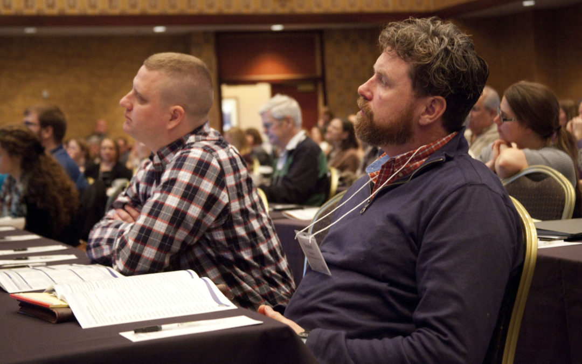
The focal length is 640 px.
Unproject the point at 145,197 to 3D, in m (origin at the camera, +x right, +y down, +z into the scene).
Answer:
(-0.49, 0.05, 2.16)

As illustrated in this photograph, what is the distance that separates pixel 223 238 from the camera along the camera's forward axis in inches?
75.6

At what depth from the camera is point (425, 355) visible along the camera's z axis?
1.14 meters

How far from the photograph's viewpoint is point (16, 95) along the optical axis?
487 inches

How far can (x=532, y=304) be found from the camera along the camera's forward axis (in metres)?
2.01

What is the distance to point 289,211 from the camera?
3.62 metres

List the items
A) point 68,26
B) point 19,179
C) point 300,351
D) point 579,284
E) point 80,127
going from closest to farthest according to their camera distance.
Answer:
point 300,351, point 579,284, point 19,179, point 68,26, point 80,127

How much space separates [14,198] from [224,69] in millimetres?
9187

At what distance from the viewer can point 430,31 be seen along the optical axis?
1.36 metres

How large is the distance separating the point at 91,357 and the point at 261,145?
9363mm

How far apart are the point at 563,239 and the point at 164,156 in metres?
1.32

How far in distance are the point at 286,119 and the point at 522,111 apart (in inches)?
94.2

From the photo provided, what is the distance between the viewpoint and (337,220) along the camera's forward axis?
1530 mm

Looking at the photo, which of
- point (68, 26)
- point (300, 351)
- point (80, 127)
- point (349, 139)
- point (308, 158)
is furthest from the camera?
point (80, 127)

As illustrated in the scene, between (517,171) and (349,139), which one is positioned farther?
(349,139)

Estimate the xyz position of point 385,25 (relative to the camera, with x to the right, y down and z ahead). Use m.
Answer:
(0.24, -0.39, 1.60)

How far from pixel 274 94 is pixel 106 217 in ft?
35.7

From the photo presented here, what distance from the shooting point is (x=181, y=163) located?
1.87 meters

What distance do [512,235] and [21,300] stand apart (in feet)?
3.29

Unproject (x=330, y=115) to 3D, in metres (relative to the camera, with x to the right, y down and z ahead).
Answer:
(0.63, -1.07, 10.27)

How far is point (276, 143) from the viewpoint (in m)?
5.25

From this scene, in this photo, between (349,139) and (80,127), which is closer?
(349,139)

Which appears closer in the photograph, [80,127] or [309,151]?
[309,151]
